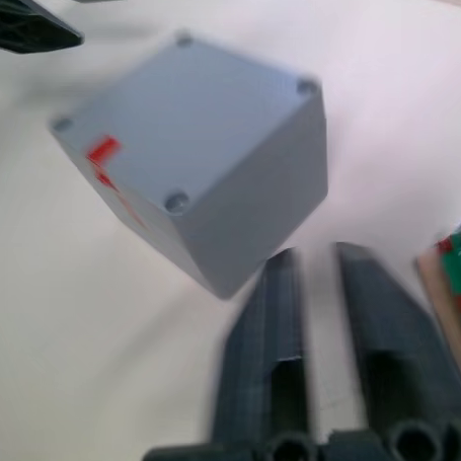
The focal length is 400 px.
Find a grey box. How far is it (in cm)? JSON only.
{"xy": [232, 201], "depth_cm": 12.4}
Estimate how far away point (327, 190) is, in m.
0.175
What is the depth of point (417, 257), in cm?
15.0
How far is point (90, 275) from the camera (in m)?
0.164
